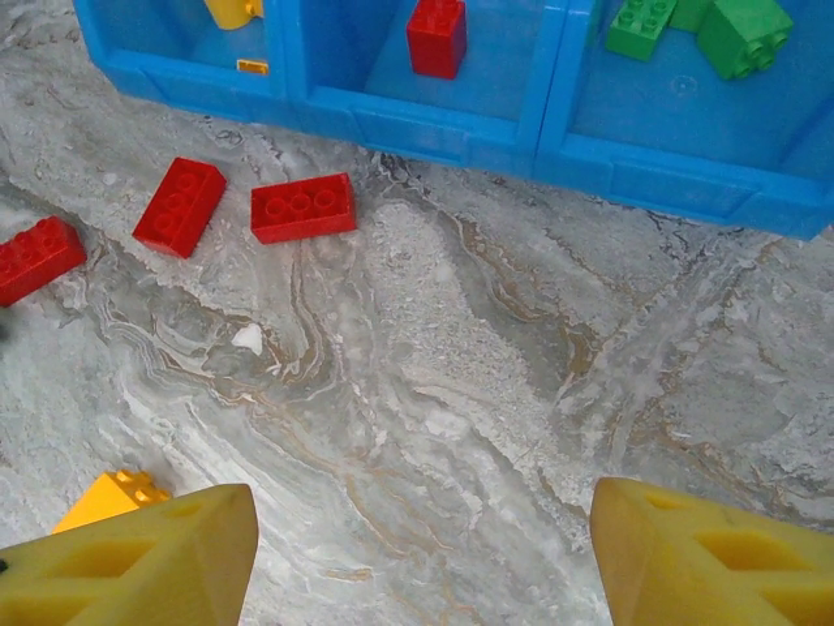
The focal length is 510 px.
shift to point the gripper at the red lego at <437, 34>	Right 1 centimeter, up 10 centimeters.
